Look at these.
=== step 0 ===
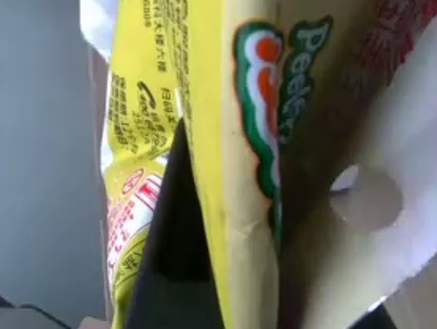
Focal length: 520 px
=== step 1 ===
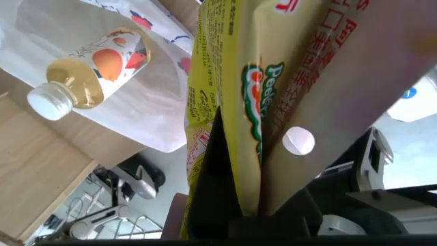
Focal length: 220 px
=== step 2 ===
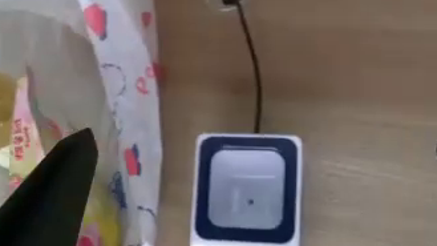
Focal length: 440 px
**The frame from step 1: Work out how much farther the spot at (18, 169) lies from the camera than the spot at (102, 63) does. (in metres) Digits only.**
0.28

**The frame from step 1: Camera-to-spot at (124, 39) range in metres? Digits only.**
0.32

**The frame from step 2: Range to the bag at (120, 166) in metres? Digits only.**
0.40

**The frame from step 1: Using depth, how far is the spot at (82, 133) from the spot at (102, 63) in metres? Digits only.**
0.40

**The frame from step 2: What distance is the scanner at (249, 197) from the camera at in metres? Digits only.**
0.36

